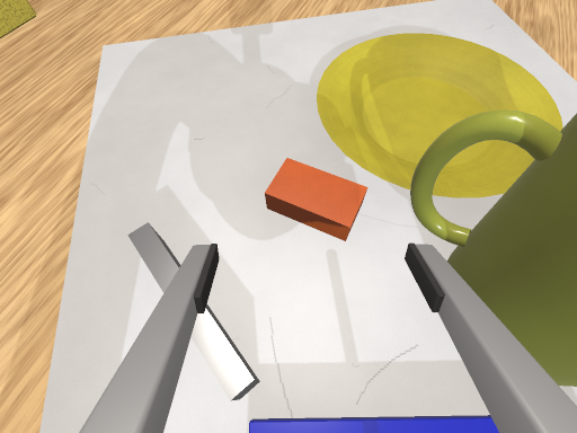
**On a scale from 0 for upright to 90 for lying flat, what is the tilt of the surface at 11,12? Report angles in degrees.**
0

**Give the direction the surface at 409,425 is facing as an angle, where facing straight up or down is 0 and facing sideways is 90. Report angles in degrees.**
2

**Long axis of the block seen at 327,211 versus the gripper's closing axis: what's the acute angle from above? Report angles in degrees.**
27

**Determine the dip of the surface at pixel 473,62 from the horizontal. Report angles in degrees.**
25

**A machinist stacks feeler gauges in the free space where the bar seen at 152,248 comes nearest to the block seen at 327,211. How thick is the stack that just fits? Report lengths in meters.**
0.062

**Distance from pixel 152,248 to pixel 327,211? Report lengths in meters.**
0.096

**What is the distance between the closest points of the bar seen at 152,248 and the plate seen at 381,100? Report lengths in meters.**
0.119

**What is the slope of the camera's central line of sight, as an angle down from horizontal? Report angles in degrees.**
60

